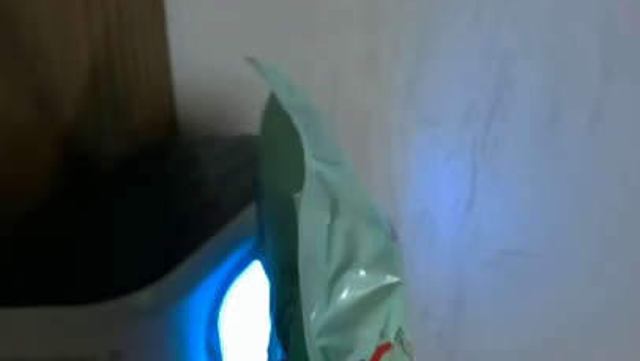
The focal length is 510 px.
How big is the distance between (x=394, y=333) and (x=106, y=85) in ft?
0.485

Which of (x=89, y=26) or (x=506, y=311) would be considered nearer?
(x=89, y=26)

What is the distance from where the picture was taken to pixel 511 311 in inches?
10.03

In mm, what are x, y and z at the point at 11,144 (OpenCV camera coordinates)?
(-88, -10, 145)

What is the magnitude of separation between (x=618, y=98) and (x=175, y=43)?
0.614 feet

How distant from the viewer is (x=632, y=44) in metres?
0.198

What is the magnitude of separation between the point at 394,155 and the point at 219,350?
0.139 m

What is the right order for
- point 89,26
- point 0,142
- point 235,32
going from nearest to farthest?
point 0,142, point 89,26, point 235,32

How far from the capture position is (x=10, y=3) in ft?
0.461

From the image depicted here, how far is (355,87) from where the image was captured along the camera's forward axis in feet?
0.738

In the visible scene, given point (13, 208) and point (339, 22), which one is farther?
point (339, 22)

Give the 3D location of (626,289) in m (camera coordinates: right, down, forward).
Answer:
(0.144, 0.051, 0.239)

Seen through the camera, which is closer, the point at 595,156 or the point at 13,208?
the point at 13,208

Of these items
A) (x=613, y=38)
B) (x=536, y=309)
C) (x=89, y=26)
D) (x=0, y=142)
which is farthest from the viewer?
(x=536, y=309)

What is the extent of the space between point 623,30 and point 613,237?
0.295 feet

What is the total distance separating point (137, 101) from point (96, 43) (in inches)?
1.36

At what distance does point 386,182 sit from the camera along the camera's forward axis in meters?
0.240

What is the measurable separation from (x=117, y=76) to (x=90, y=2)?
0.029 metres

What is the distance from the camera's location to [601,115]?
0.210m

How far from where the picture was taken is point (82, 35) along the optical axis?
0.564 feet

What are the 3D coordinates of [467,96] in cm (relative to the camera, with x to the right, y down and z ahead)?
(6.1, -3.5, 21.7)

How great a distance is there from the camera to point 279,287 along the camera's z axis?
0.279 feet

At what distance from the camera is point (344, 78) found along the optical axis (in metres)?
0.224
